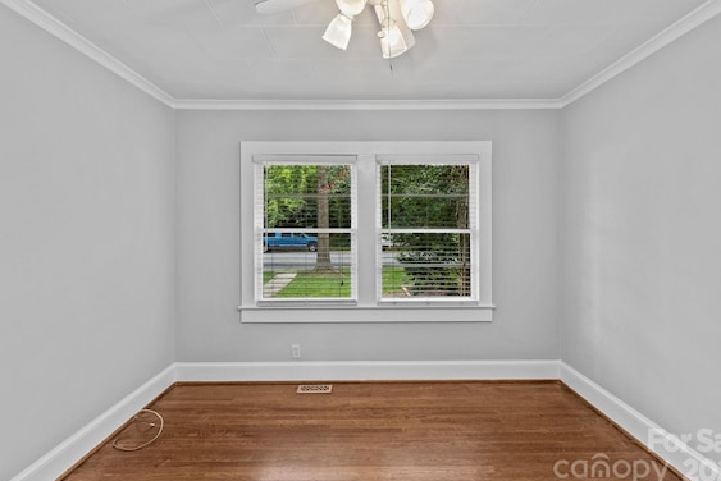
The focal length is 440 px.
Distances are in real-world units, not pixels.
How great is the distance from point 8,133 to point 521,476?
3.19 m

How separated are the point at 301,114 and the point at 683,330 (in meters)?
3.19

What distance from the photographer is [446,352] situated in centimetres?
391

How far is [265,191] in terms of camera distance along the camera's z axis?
12.9 ft

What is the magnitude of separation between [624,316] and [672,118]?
1.32 metres

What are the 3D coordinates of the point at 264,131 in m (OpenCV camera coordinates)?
(-0.85, -0.97, 3.88)

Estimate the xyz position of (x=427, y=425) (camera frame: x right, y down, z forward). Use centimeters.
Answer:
(47, 129, 307)

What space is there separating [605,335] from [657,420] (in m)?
0.68

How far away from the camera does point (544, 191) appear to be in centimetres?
386

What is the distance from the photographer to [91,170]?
2774 mm

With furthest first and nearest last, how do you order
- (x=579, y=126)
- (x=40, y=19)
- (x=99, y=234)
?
1. (x=579, y=126)
2. (x=99, y=234)
3. (x=40, y=19)

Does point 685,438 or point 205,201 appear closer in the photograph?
point 685,438

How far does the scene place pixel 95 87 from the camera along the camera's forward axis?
110 inches

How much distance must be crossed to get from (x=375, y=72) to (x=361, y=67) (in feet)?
0.47

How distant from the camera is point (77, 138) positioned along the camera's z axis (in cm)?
264

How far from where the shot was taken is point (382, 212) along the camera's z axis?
3935 millimetres

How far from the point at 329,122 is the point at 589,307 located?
2646 millimetres

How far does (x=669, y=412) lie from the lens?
2.55m

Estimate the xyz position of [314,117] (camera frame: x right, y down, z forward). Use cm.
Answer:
(-41, -110, 386)

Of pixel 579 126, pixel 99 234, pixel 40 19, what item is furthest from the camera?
pixel 579 126

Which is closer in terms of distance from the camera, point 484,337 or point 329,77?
point 329,77

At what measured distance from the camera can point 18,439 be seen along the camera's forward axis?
2.24 metres

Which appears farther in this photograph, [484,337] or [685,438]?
[484,337]
